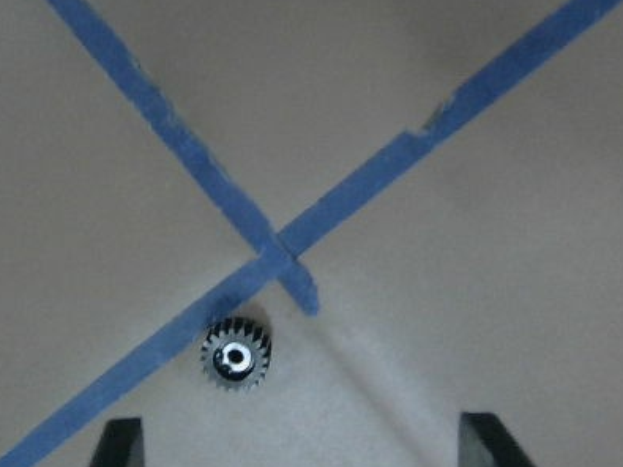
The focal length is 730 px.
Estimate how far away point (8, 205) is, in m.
0.24
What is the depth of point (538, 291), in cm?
22.4
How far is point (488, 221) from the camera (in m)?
0.22
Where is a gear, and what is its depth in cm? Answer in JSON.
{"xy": [235, 351], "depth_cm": 23.4}
